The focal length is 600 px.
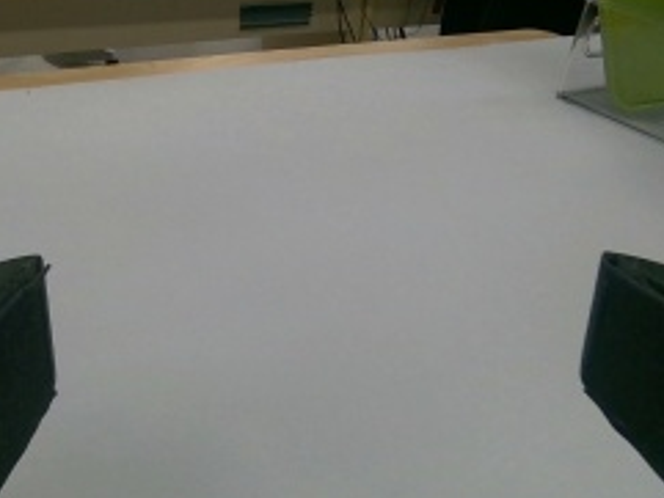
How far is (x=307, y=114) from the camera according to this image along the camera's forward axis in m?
0.394

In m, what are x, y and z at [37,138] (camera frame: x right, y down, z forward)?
(-0.168, -0.063, 0.321)

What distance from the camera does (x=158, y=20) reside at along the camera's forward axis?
142.3cm

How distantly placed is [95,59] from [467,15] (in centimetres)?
95.9

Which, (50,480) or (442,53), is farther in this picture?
(442,53)

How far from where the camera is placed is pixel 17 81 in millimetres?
439

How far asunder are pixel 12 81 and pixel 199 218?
278mm

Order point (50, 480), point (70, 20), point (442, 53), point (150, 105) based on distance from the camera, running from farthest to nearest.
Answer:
point (70, 20) > point (442, 53) > point (150, 105) > point (50, 480)

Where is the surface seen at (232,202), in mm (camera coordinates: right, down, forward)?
(-49, -23, 288)

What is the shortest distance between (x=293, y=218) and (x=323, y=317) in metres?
0.071

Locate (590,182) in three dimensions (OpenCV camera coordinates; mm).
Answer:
(143, -37, 356)

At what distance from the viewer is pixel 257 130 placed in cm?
36.3

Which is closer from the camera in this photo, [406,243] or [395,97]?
[406,243]

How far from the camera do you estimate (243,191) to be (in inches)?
11.75

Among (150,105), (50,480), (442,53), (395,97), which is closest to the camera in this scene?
(50,480)

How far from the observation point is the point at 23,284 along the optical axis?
0.078 meters

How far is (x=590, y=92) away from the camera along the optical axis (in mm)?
462

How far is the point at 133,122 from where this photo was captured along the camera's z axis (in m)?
0.352

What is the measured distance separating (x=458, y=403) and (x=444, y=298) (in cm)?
5.5

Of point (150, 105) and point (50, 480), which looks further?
point (150, 105)

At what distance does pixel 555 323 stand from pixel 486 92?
27.3 cm

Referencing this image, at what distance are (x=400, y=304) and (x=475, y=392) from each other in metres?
0.047

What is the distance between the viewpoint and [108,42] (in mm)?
1390
